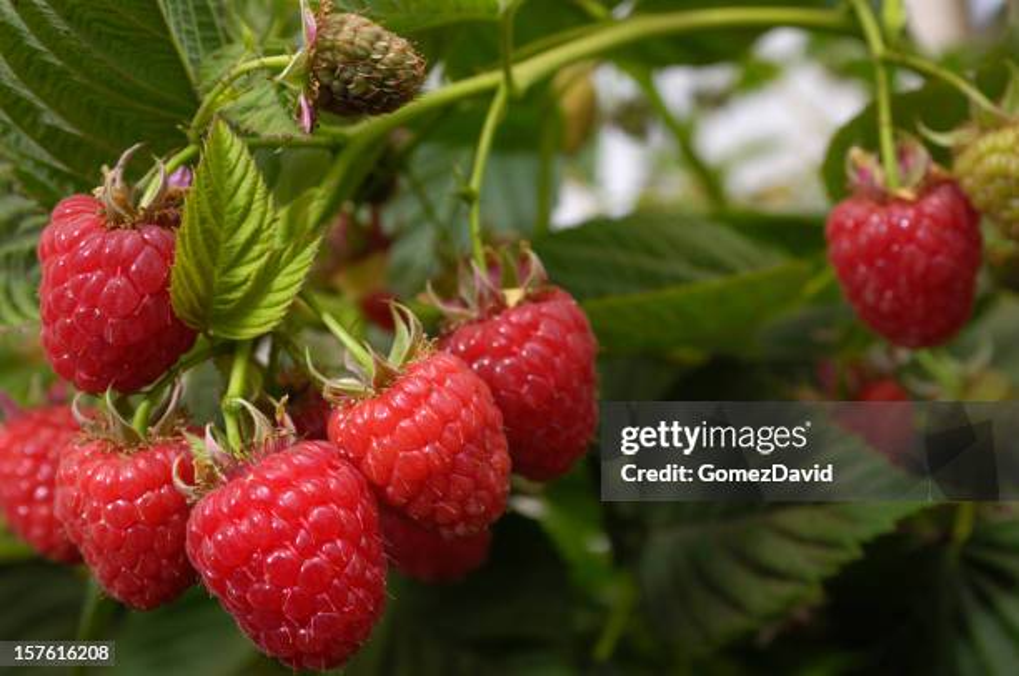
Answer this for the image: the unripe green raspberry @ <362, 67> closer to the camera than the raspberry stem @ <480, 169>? yes
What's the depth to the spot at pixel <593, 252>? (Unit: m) roughly 0.272m
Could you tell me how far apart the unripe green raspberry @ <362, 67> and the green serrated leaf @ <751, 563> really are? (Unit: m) roughly 0.111m
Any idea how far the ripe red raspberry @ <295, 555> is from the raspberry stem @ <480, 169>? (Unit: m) roughly 0.059m
